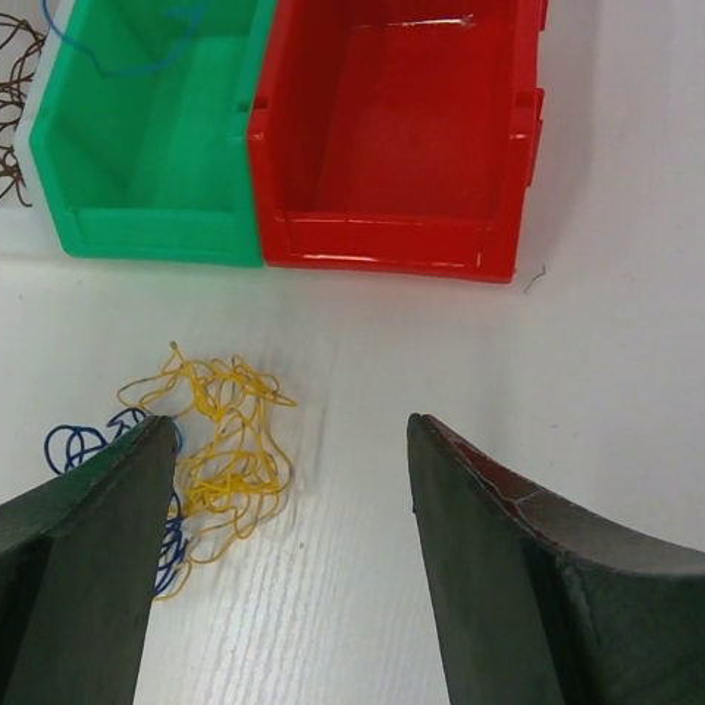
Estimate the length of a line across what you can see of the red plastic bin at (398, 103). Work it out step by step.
True size ≈ 12.1 cm
Edge pixels: (250, 125), (538, 142)
Apparent size = √((538 - 250)² + (142 - 125)²) = 289 px
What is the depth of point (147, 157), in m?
0.396
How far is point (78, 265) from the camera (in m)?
0.390
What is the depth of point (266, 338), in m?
0.339
